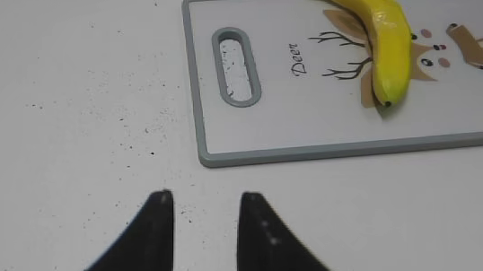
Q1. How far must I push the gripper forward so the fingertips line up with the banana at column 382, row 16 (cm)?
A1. ~35cm.

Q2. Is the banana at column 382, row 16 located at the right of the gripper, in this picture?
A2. Yes.

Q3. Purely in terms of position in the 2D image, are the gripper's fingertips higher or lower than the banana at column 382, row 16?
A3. Lower.

